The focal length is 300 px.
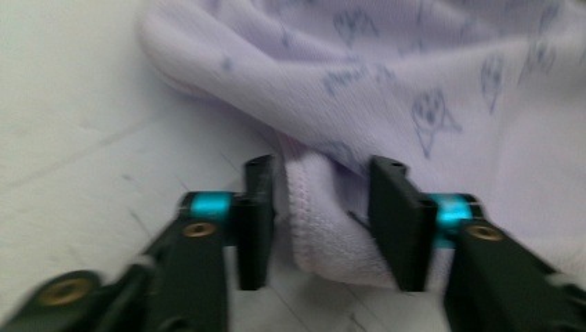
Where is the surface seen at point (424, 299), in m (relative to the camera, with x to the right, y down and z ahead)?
(0.045, 0.046, 0.102)

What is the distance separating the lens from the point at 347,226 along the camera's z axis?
0.090 meters

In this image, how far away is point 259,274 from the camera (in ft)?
0.238

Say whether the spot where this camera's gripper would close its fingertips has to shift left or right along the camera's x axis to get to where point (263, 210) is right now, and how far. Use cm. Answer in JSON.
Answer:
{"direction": "left", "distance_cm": 1.8}

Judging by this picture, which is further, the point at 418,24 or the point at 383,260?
the point at 418,24

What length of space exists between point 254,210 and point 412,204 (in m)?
0.037

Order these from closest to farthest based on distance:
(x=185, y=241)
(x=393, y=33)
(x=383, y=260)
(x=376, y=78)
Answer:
1. (x=185, y=241)
2. (x=383, y=260)
3. (x=376, y=78)
4. (x=393, y=33)

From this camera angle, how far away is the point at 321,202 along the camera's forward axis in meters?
0.090

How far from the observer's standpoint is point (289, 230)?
0.305 feet

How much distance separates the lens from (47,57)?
0.423ft

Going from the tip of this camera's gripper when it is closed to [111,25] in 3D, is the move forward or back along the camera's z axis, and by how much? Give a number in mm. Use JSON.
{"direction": "forward", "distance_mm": 35}

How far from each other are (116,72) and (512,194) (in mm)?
180

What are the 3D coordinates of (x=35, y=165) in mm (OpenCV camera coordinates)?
(-89, 0, 103)

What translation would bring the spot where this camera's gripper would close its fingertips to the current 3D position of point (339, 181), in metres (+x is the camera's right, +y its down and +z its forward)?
(0.005, -0.001, -0.011)

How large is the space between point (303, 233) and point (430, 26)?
0.139 m

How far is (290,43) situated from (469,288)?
0.106m

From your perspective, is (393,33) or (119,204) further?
(393,33)

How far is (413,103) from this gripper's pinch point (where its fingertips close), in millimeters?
48

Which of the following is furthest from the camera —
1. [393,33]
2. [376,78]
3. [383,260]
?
[393,33]

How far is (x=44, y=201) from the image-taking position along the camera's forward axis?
9.8cm

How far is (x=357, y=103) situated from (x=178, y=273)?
76 mm

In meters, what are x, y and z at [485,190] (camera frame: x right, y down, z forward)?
(0.079, 0.010, 0.121)

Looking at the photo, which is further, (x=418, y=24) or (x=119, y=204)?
(x=418, y=24)

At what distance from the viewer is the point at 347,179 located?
4.12 inches

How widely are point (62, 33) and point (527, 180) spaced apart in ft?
0.736

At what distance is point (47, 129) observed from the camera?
4.38 inches

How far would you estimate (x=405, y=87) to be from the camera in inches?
4.50
